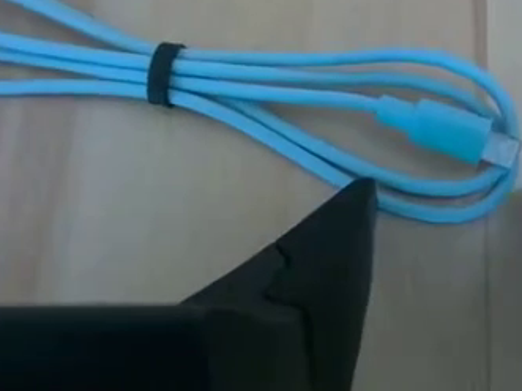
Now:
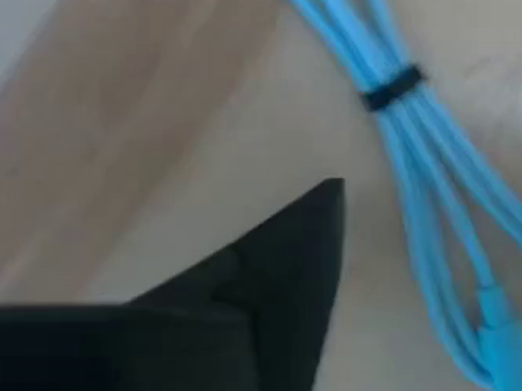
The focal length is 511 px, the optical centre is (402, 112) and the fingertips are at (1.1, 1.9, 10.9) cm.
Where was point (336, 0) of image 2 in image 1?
[85, 52]
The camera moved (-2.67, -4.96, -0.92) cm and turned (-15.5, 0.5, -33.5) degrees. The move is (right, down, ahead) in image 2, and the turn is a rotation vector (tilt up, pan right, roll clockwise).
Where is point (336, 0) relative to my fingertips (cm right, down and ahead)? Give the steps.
In image 1: (85, 52)
Lens distortion: small
With the camera's turn undone = (85, 52) rotated by (15.5, -0.5, 33.5) degrees = (179, -285)
Disparity in y = -285 - 0 = -285 px
Pixels from centre = -285 - 112 = -397 px
Depth = (focal length * move down - pixels from centre * move ahead) / disparity = (511 * (-4.96) - (-397) * (-0.92)) / (-285) = (-2534.56 - 365.24) / (-285) = -2899.8 / (-285) = 10.2 cm
Right of the camera = (x - centre x) * depth / focal length = (336 - 402) * 10.2 / 511 = -1.3 cm
Down from the camera = (y - centre y) * depth / focal length = (0 - 112) * 10.2 / 511 = -2.2 cm
From the fingertips = (right, down, depth) - fingertips = (-1.3, -2.2, 10.2) - (1.1, 1.9, 10.9) = (-2.4, -4.1, -0.7) cm
Between the fingers? no
